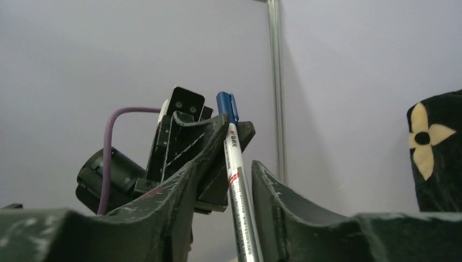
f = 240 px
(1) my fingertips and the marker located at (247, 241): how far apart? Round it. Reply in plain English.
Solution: 5 cm.
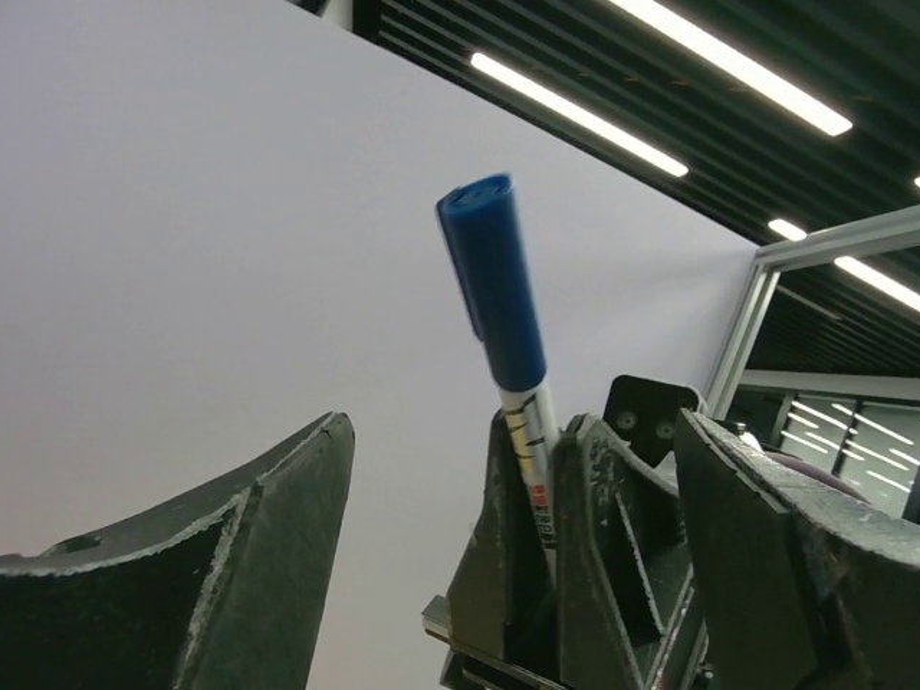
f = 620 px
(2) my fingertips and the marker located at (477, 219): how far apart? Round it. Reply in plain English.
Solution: 7 cm.
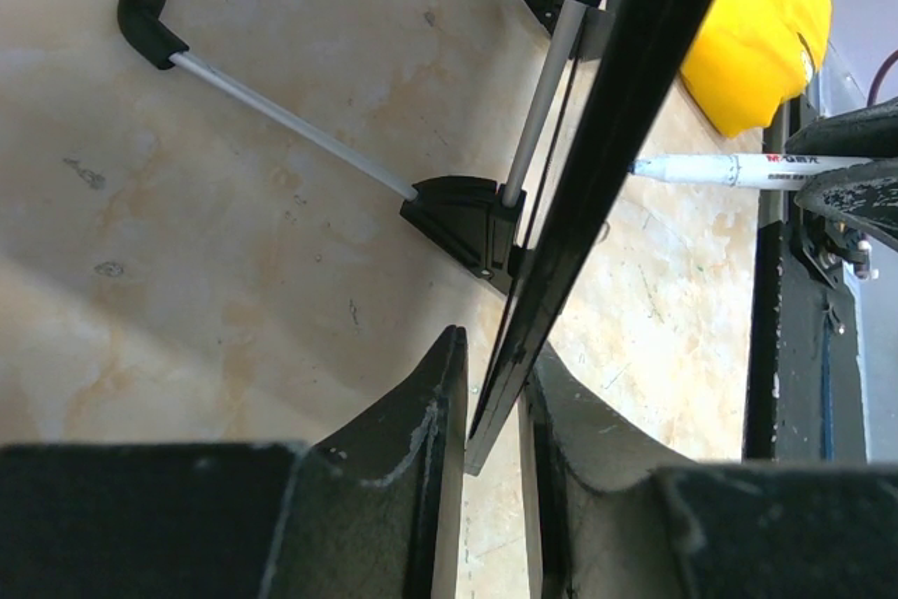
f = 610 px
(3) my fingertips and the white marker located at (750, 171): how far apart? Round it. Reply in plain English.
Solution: 9 cm.
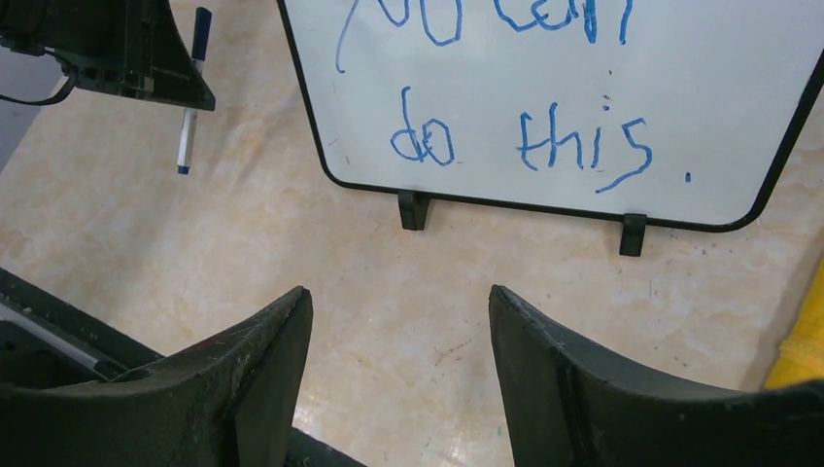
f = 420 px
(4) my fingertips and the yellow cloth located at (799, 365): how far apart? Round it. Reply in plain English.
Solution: 23 cm.
